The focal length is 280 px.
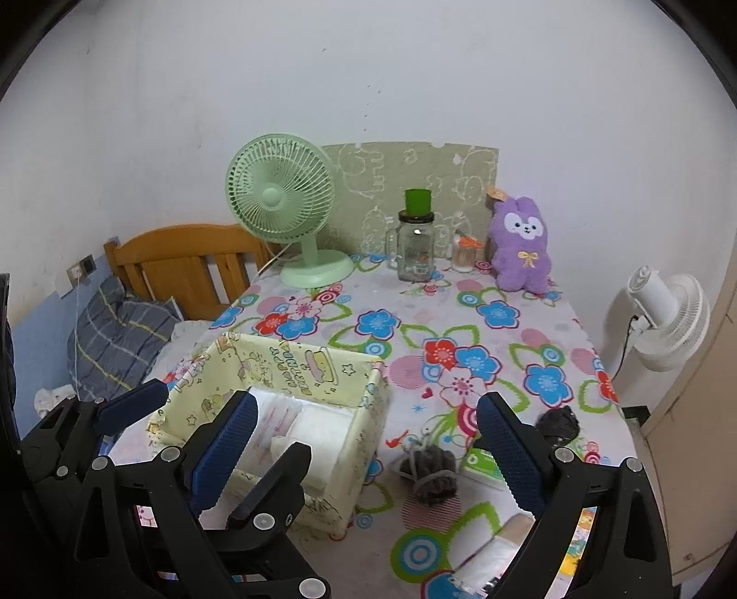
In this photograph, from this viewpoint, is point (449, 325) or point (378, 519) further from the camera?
point (449, 325)

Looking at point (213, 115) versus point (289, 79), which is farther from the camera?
point (213, 115)

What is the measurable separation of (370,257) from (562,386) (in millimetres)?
528

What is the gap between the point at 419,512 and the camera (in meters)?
0.22

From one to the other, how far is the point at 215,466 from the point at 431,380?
32.6 centimetres

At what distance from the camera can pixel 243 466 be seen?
25.6cm

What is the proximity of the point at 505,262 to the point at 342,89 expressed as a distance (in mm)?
536

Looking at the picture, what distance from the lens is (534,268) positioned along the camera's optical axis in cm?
50.5

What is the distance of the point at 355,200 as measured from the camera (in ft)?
2.16

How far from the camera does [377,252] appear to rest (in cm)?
72.8

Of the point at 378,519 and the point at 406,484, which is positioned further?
the point at 406,484

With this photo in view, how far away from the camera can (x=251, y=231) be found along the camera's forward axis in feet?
1.72

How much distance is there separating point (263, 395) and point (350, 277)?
35.7 centimetres

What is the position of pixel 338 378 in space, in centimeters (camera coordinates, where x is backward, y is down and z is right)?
(-29.1, 6.5, -2.9)

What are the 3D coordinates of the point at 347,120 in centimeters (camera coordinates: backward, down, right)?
(-54.5, -45.1, -4.4)

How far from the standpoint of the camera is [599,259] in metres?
0.58

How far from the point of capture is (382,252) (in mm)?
725

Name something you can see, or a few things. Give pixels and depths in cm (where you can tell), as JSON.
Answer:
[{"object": "purple plush bunny", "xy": [523, 243], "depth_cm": 50.9}, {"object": "white fan", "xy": [668, 317]}, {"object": "grey rolled sock", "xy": [430, 470], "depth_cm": 23.2}, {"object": "green desk fan", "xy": [285, 203], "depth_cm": 45.5}, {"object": "pale yellow cartoon-print fabric box", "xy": [295, 364], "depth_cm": 30.4}, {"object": "green lid", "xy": [418, 202], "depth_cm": 50.7}]
